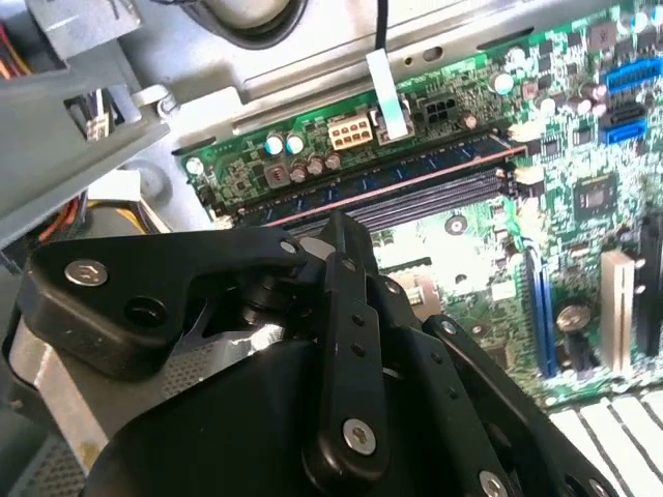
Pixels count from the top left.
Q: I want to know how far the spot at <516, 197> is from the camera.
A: 7.7 in
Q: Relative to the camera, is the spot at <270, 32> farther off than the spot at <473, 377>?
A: yes
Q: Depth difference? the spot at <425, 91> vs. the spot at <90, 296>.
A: 4.8 in
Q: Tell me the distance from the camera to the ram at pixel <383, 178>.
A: 7.1 in
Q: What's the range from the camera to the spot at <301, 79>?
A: 7.7 in
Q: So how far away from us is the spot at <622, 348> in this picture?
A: 9.8 in
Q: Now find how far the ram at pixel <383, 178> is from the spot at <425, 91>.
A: 1.8 in
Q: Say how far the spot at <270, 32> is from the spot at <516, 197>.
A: 5.4 in
